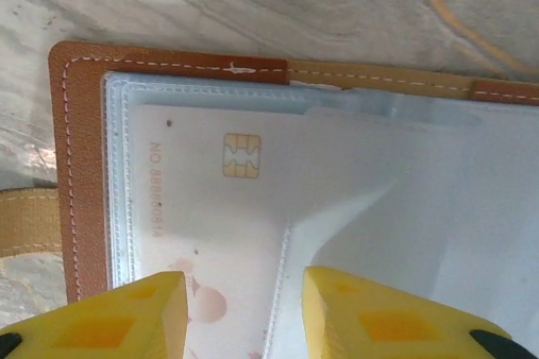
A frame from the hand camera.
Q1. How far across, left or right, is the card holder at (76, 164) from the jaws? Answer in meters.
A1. Around 0.044 meters left.

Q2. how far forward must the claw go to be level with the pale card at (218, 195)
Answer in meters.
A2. Still 0.020 meters.

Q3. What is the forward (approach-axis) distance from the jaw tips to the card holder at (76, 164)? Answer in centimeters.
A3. Still 2.6 centimeters.

